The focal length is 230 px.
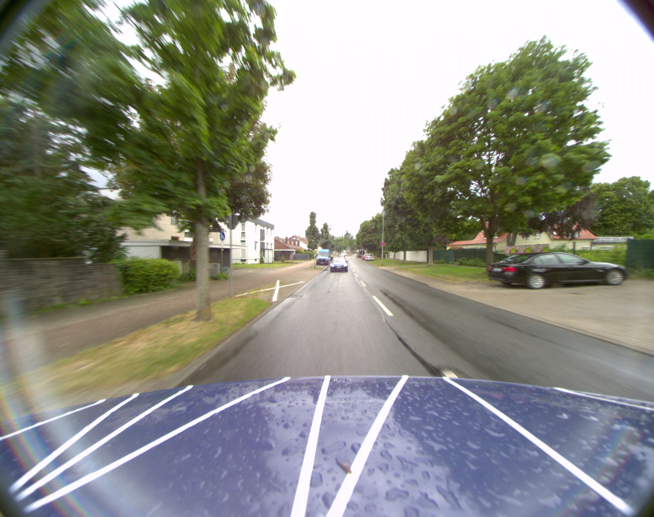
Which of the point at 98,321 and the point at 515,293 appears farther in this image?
the point at 515,293

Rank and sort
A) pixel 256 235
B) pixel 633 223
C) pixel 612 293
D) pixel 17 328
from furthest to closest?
pixel 633 223 → pixel 256 235 → pixel 612 293 → pixel 17 328

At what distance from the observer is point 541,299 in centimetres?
798

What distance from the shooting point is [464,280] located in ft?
46.7

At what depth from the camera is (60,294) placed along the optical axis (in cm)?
635

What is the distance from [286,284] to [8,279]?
983cm

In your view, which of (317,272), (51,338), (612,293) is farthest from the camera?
(317,272)

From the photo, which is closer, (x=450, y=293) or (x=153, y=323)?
(x=153, y=323)

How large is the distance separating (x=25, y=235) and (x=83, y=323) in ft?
11.1

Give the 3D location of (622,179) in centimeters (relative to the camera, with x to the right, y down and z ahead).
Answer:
(5692, -1575, 4444)

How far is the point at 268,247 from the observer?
4215cm

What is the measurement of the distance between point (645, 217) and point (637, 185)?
6.42m

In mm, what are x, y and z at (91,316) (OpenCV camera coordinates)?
(-6315, 1462, 6119)

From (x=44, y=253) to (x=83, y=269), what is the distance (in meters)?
2.17

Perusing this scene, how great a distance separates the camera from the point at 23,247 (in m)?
6.39

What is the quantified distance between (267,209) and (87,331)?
13775 millimetres

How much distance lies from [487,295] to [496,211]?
4.67m

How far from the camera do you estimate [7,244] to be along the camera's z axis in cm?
622

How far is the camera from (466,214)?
11.4 meters

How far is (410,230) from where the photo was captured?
25.7 metres

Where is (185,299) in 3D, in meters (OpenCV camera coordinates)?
(-5.35, 1.43, 8.59)

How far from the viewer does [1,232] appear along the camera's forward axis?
5.94 metres

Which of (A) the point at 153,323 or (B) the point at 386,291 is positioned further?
(B) the point at 386,291
